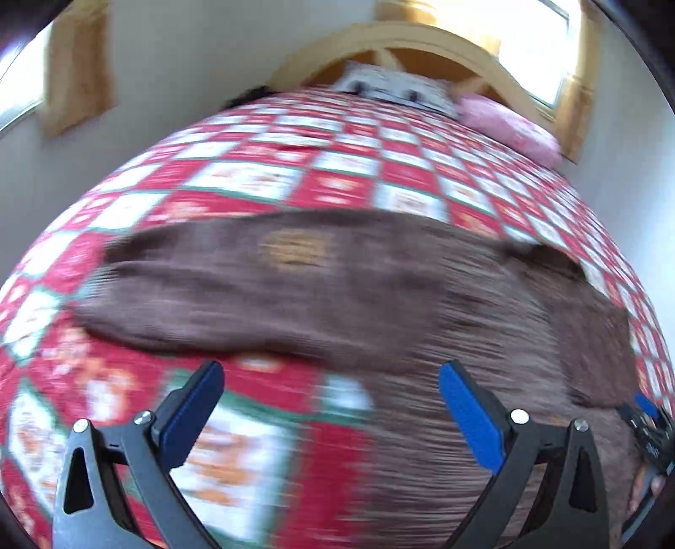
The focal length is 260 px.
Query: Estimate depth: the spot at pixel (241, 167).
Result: About 12.7 inches.
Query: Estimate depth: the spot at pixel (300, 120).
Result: About 21.5 inches.
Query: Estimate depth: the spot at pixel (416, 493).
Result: About 4.0 inches.
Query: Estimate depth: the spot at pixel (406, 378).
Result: About 5.9 inches.
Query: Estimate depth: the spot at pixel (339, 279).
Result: About 7.8 inches.
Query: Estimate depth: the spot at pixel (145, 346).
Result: About 5.6 inches.
